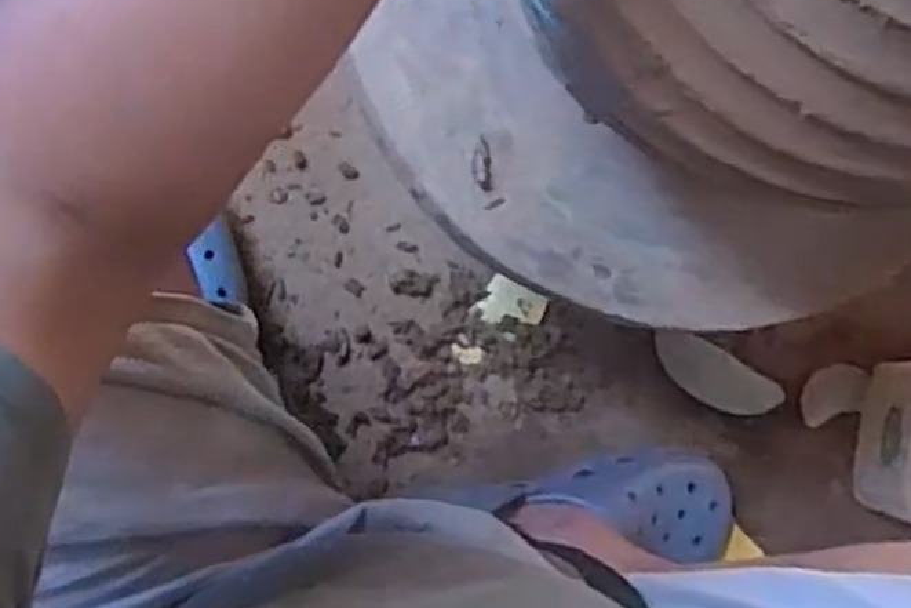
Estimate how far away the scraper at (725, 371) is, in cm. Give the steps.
Edges: (655, 334), (775, 412)
Actual size ~ 11.5 cm
Size in pixels = sqrt((775 - 655)**2 + (412 - 334)**2) = 143 px
Focal length ~ 1020 px
Depth = focal length * actual size / size in pixels = 1020 * 11.5 / 143 = 82.0 cm
